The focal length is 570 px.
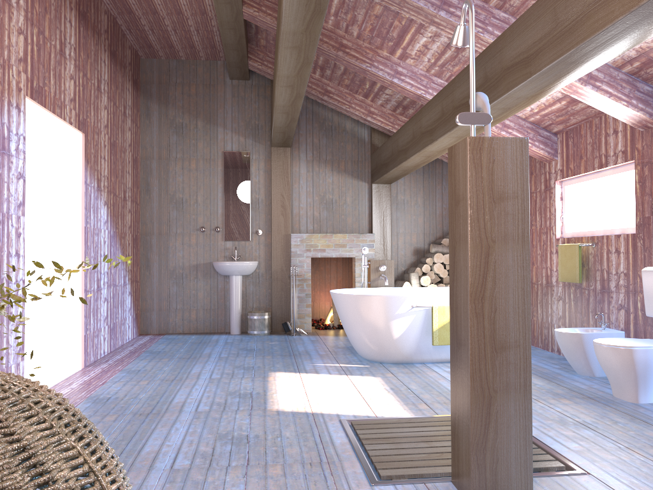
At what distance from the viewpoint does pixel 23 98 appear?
3937 mm

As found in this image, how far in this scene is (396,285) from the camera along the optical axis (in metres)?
7.60

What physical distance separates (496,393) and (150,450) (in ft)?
5.86

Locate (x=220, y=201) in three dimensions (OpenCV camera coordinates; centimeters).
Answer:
(-142, -58, 755)

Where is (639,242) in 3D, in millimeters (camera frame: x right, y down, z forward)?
(2454, -22, 4427)

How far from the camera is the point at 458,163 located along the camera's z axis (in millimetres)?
2379

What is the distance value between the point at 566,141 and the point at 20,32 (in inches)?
187

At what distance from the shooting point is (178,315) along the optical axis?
745cm

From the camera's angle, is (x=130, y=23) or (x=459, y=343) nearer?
(x=459, y=343)

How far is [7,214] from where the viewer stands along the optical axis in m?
3.70

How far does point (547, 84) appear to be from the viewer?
3.25 meters

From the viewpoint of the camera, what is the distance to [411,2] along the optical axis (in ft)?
13.2

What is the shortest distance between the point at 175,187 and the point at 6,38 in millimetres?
3839

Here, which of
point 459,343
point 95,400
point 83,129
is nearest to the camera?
point 459,343

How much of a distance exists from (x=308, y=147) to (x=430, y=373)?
394 centimetres

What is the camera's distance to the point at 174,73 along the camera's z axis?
7.51 m

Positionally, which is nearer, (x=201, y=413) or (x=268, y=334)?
(x=201, y=413)

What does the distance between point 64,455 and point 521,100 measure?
3.30m

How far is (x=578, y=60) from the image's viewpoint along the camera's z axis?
2.85 metres

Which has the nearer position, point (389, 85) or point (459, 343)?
point (459, 343)

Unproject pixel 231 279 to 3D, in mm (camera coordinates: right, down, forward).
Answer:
(-1222, 449, 7299)

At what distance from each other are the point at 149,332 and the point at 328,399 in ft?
13.7

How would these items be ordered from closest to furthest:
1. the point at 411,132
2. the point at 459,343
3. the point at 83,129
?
the point at 459,343
the point at 83,129
the point at 411,132
